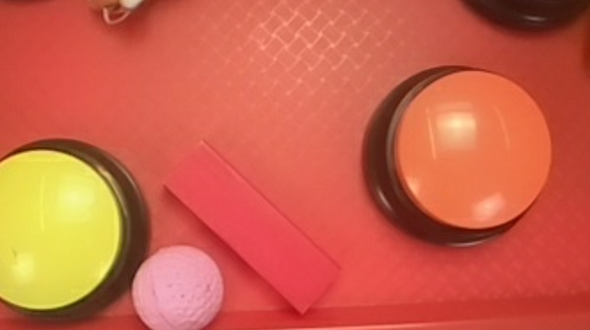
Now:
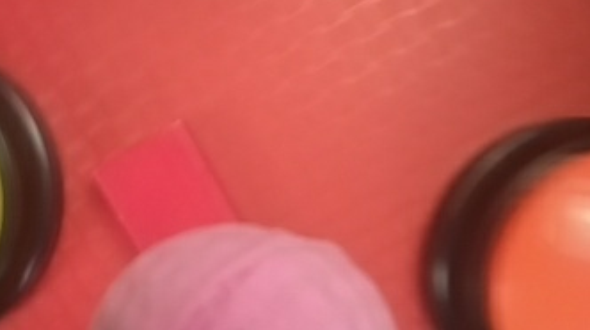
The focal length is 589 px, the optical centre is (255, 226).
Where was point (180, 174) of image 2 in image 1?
[209, 169]
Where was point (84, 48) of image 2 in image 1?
[135, 121]
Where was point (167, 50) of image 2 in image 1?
[182, 108]
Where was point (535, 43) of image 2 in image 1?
[386, 40]
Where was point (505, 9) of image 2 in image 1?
[362, 27]
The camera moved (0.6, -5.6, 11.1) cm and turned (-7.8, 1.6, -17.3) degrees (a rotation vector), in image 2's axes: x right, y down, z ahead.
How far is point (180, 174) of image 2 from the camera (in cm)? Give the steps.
In image 1: (209, 169)
Lens distortion: small
Corrected for the turn = (209, 169) rotated by (7.8, -1.6, 17.3) degrees = (223, 73)
Parallax in y = 73 - 174 = -101 px
Pixels from centre = 73 - 226 = -153 px
Depth = (focal length · move down - pixels from centre · move ahead) / parallax = (589 · (-5.6) - (-153) · 11.1) / (-101) = (-3298.4 - (-1698.3)) / (-101) = -1600.1 / (-101) = 15.8 cm
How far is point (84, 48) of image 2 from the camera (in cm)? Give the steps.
In image 1: (135, 121)
Lens distortion: small
Corrected for the turn = (135, 121) rotated by (7.8, -1.6, 17.3) degrees = (164, 1)
Parallax in x = 164 - 84 = 80 px
Pixels from centre = 164 - 255 = -91 px
Depth = (focal length · move right - pixels from centre · move ahead) / parallax = (589 · 0.6 - (-91) · 11.1) / 80 = (353.4 - (-1010.1)) / 80 = 1363.5 / 80 = 17.0 cm
